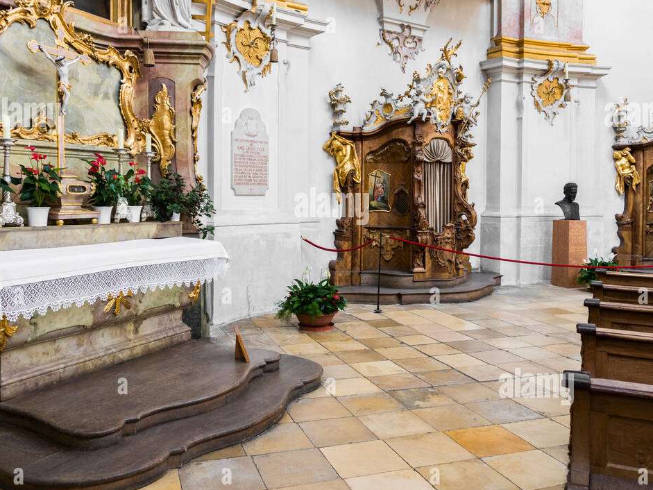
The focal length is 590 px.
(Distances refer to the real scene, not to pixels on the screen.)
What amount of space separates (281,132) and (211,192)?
1712 millimetres

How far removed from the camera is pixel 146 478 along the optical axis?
146 inches

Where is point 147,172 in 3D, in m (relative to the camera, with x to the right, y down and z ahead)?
(-2.02, -0.82, 6.66)

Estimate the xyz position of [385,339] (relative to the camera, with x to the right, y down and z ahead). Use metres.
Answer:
(0.74, 1.18, 7.40)

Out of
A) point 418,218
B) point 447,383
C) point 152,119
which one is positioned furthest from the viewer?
point 418,218

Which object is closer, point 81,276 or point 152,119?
point 81,276

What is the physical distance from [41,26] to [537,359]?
6167 millimetres

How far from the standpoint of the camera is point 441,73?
10.5 metres

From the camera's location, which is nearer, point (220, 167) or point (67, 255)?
point (67, 255)

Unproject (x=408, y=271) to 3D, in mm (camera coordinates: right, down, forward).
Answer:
(1487, 483, 10649)

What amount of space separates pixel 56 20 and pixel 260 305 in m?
4.58

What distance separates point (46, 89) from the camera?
18.9 ft

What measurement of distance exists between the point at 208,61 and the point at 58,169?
248 centimetres

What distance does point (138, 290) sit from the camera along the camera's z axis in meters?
5.15

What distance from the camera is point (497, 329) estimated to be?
317 inches

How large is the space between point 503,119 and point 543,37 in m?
1.99

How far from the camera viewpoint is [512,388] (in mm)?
5522

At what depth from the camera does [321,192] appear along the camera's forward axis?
10539mm

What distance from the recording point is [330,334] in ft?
25.0

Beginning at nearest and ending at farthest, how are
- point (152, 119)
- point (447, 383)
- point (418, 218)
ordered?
point (447, 383), point (152, 119), point (418, 218)

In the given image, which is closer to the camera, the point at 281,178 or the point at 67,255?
the point at 67,255

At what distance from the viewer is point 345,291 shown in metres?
10.0

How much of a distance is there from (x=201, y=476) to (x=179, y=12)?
17.3ft
